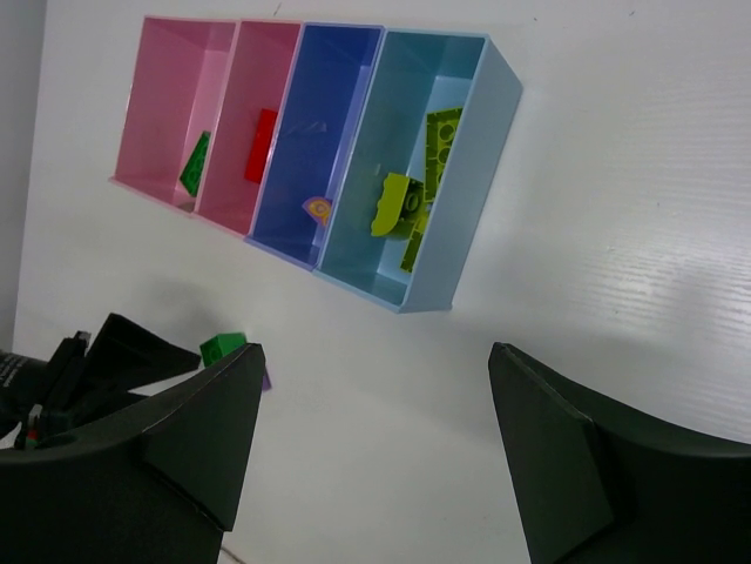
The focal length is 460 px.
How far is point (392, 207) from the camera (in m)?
0.33
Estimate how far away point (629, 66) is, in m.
0.28
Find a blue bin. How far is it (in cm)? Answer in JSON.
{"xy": [426, 71], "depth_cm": 33.4}
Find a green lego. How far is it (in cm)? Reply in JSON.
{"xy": [217, 347], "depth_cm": 43.6}
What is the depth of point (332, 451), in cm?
39.6
